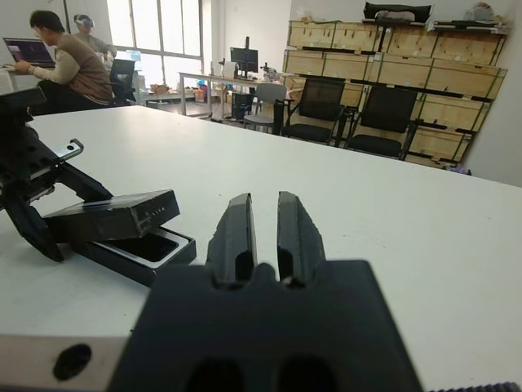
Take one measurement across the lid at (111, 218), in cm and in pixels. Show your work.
Physical size ≈ 11.6 cm
Edge pixels: (49, 227), (179, 210)
Apparent size = √((179 - 49)² + (227 - 210)²) = 131 px
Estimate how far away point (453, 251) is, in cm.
29.3
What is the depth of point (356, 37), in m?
2.537
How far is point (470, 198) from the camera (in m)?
0.439
